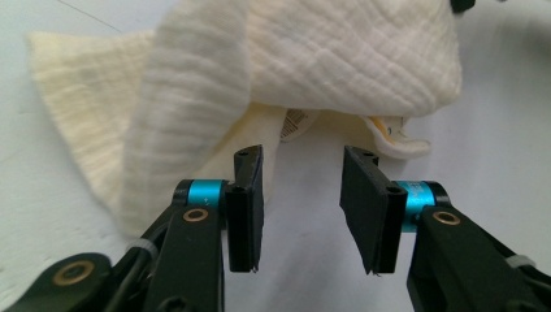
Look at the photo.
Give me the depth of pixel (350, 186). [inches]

3.7

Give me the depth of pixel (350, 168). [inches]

3.8

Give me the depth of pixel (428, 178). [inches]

6.0

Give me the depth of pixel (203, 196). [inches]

3.1

